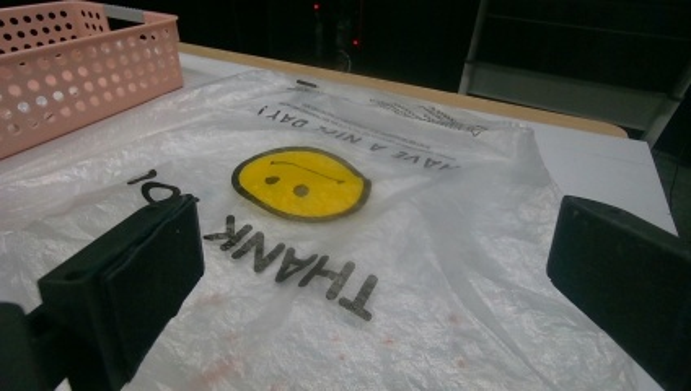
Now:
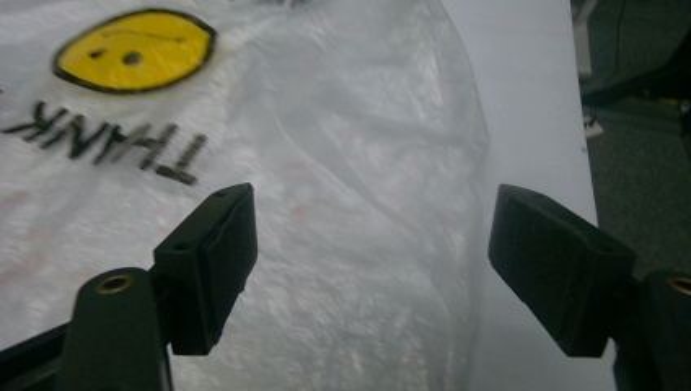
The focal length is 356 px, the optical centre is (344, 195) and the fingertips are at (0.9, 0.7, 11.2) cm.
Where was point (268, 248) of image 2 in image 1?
out of view
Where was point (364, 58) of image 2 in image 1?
[496, 226]
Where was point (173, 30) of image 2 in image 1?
[331, 170]
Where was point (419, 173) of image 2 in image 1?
[574, 353]
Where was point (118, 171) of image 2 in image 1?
[304, 295]
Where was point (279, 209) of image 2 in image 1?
[449, 360]
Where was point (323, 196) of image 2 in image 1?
[490, 356]
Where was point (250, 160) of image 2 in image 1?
[416, 307]
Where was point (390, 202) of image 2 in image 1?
[550, 376]
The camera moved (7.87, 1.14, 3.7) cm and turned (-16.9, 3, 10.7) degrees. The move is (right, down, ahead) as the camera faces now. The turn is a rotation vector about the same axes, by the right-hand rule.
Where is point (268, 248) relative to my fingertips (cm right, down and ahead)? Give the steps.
Same point in image 1: out of view, so can't triangulate
Depth ≈ 14.0 cm
Right of the camera = (x − centre x) × depth / focal length = (268 − 344) × 14.0 / 356 = -3.0 cm
Down from the camera = (y − centre y) × depth / focal length = (248 − 195) × 14.0 / 356 = 2.1 cm
Offset = (right, down, depth) − fingertips = (-3.0, 2.1, 14.0) − (0.9, 0.7, 11.2) = (-3.9, 1.4, 2.8) cm
Would the fingertips close on that exact spot? no
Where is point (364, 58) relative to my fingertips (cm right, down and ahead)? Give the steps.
Same point in image 1: (496, 226)
Lens distortion: small
Corrected for the turn = (496, 226) rotated by (16.9, -3, -10.7) degrees = (472, 93)
Parallax in x = 472 − 364 = 108 px
Pixels from centre = 472 − 344 = 128 px
Depth = (focal length × move right − pixels from centre × move ahead) / parallax = (356 × 7.87 − 128 × 3.7) / 108 = (2801.72 − 473.6) / 108 = 2328.12 / 108 = 21.6 cm
Right of the camera = (x − centre x) × depth / focal length = (364 − 344) × 21.6 / 356 = 1.2 cm
Down from the camera = (y − centre y) × depth / focal length = (58 − 195) × 21.6 / 356 = -8.3 cm
Offset = (right, down, depth) − fingertips = (1.2, -8.3, 21.6) − (0.9, 0.7, 11.2) = (0.3, -9.0, 10.4) cm
Would the fingertips close on that exact spot? no
